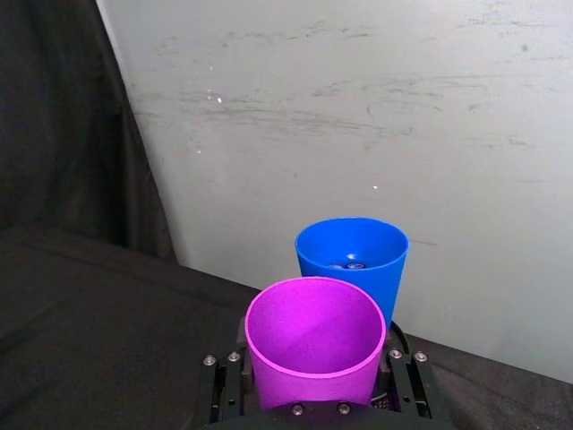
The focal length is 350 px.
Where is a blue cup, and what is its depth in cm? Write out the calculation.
Pixel: (361, 251)
Edges: (309, 227), (399, 281)
Apparent size = sqrt((399 - 309)^2 + (281 - 227)^2) = 105 px
Real size ≈ 6.3 cm
Depth = focal length * real size / apparent size = 350 * 6.3 / 105 = 21.0 cm
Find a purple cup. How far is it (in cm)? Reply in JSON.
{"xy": [315, 331], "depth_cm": 15.8}
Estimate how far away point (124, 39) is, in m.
0.755
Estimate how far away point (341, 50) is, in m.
0.528
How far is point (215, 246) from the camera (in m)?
0.904
